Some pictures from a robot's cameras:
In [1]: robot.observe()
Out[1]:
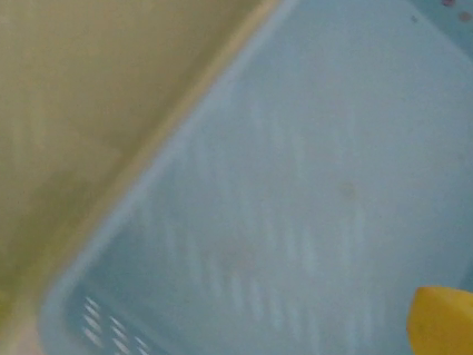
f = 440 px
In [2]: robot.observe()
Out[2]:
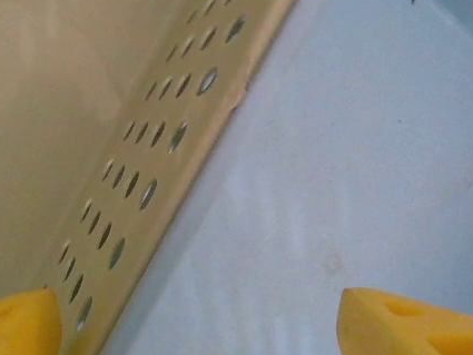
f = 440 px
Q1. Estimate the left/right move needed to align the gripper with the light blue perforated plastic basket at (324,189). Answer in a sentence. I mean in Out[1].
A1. The left/right displacement of the light blue perforated plastic basket at (324,189) relative to the tool tip is 3.0 in right.

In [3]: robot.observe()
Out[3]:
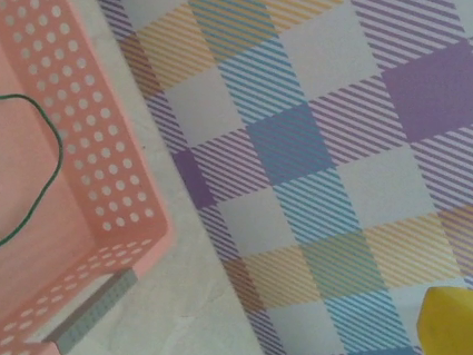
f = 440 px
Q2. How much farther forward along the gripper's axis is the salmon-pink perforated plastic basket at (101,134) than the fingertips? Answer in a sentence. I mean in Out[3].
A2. In the gripper's forward direction, the gap from the tips to the salmon-pink perforated plastic basket at (101,134) measures 10.2 in.

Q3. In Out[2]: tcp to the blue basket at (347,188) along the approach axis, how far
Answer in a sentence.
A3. Projected onto the approach axis, the distance from the fingertips to the blue basket at (347,188) comes to 3.9 in.

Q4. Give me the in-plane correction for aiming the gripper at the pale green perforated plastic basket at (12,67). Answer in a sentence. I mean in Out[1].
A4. In the wrist camera view, aligning the jaws with the pale green perforated plastic basket at (12,67) takes a move of 3.8 in left and 0.4 in up.

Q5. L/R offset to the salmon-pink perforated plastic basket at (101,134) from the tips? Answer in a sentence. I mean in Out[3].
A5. The side-to-side move that centers the gripper on the salmon-pink perforated plastic basket at (101,134) is 3.0 in left.

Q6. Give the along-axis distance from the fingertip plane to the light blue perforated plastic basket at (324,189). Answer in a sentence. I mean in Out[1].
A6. The gripper's remaining advance to be level with the light blue perforated plastic basket at (324,189) is 6.0 in.

